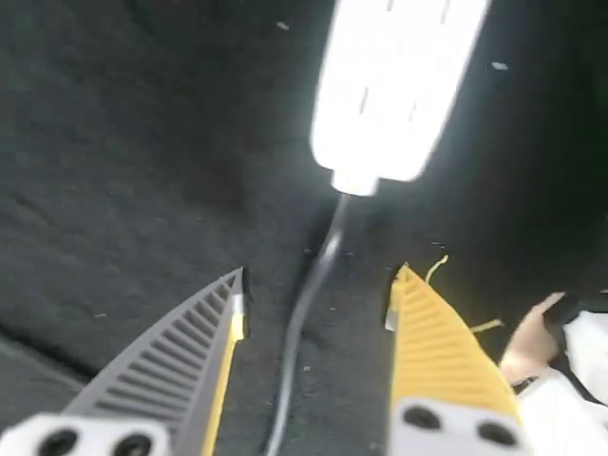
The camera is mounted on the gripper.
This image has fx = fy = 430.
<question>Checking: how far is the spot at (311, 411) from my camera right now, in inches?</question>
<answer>Estimated at 6.6 in.</answer>
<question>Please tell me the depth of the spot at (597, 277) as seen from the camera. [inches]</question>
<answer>Maybe 5.8 in.</answer>
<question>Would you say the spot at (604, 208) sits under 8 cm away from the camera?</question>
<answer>Nope</answer>
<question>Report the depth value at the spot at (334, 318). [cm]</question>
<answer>14.9 cm.</answer>
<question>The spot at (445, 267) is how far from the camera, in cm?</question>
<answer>Roughly 14.2 cm.</answer>
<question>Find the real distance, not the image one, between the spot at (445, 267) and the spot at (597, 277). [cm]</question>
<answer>About 5.3 cm apart.</answer>
